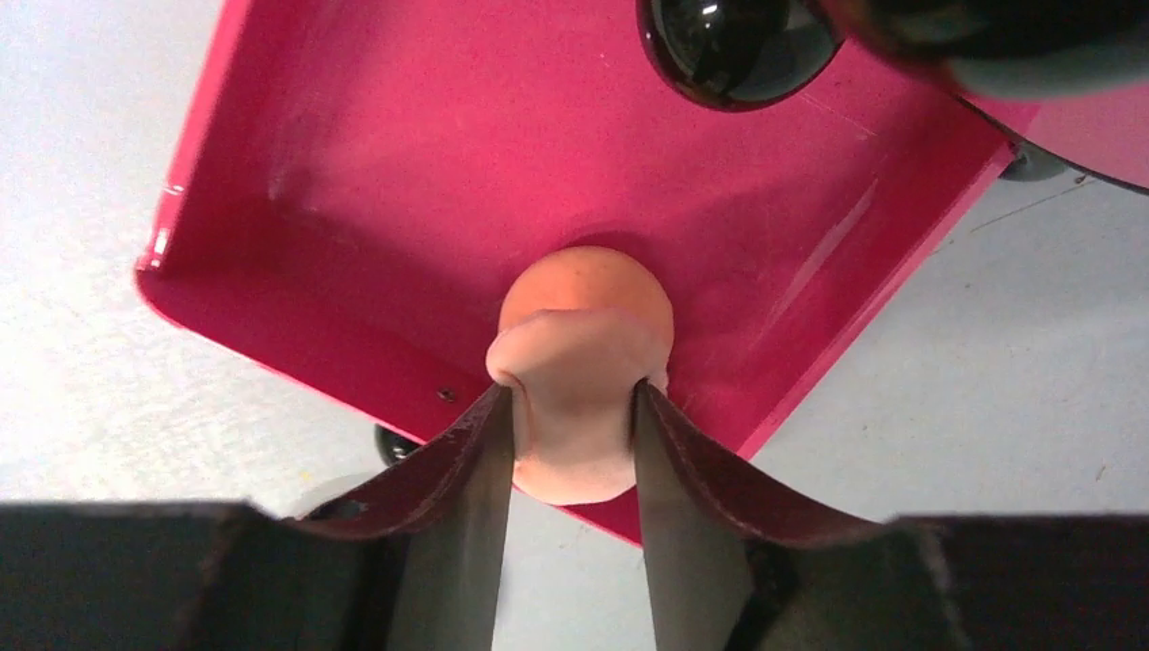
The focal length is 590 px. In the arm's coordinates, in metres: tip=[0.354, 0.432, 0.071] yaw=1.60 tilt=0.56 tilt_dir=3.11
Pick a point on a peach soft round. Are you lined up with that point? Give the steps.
Peach soft round: pixel (575, 387)
Going straight down, the gripper lands at: (573, 392)
Error right in the image ≈ 0.000 m
Error up in the image ≈ 0.004 m
Image right, in the arm's axes = (cos(yaw), sin(yaw)) = (cos(1.60), sin(1.60)) = (-0.029, 1.000)
Image up, in the arm's axes = (-sin(yaw), cos(yaw)) = (-1.000, -0.029)
Move = error right * image right + error up * image up = 0.000 * (-0.029, 1.000) + 0.004 * (-1.000, -0.029) = (-0.004, 0.000) m
Target = tip + move = (0.354, 0.432) + (-0.004, 0.000) = (0.350, 0.432) m
Distance to move = sqrt((-0.004)^2 + 0.000^2) = 0.004 m
Lined up (within 0.02 m)? 0.004 < 0.02, so yes
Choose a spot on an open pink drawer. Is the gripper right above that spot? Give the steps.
Open pink drawer: pixel (408, 204)
Going straight down, the gripper lands at: (573, 392)
Error right in the image ≈ -0.049 m
Error up in the image ≈ 0.042 m
Image right, in the arm's axes = (cos(yaw), sin(yaw)) = (cos(1.60), sin(1.60)) = (-0.029, 1.000)
Image up, in the arm's axes = (-sin(yaw), cos(yaw)) = (-1.000, -0.029)
Move = error right * image right + error up * image up = -0.049 * (-0.029, 1.000) + 0.042 * (-1.000, -0.029) = (-0.041, -0.050) m
Target = tip + move = (0.354, 0.432) + (-0.041, -0.050) = (0.313, 0.382) m
Distance to move = sqrt((-0.041)^2 + (-0.050)^2) = 0.065 m
Lined up (within 0.02 m)? 0.065 >= 0.02, so no
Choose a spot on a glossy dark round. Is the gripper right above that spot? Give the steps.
Glossy dark round: pixel (733, 46)
Going straight down, the gripper lands at: (573, 392)
Error right in the image ≈ 0.019 m
Error up in the image ≈ 0.074 m
Image right, in the arm's axes = (cos(yaw), sin(yaw)) = (cos(1.60), sin(1.60)) = (-0.029, 1.000)
Image up, in the arm's axes = (-sin(yaw), cos(yaw)) = (-1.000, -0.029)
Move = error right * image right + error up * image up = 0.019 * (-0.029, 1.000) + 0.074 * (-1.000, -0.029) = (-0.075, 0.017) m
Target = tip + move = (0.354, 0.432) + (-0.075, 0.017) = (0.279, 0.449) m
Distance to move = sqrt((-0.075)^2 + 0.017^2) = 0.077 m
Lined up (within 0.02 m)? 0.077 >= 0.02, so no
